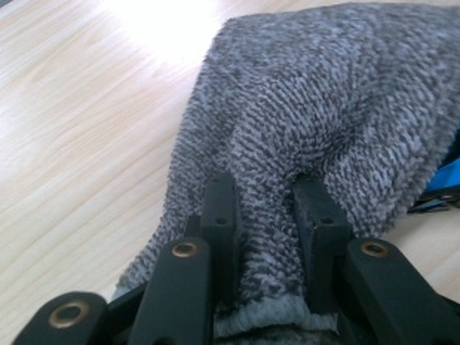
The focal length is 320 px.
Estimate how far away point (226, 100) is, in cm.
11.0
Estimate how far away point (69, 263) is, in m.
0.170
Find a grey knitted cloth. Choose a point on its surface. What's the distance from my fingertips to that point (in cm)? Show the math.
Where the fingertips would meet: pixel (257, 200), depth ≈ 11.4 cm
Grey knitted cloth: pixel (333, 86), depth ≈ 9.6 cm
Forward = object depth - fingertip depth = 9.6 - 11.4 = -1.8 cm
Right of the fingertips ≈ 2.1 cm
Down from the fingertips ≈ -3.5 cm
Distance = sqrt(forward^2 + right^2 + down^2) = sqrt((-1.8)^2 + 2.1^2 + (-3.5)^2) = 4.5 cm
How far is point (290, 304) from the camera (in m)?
0.076
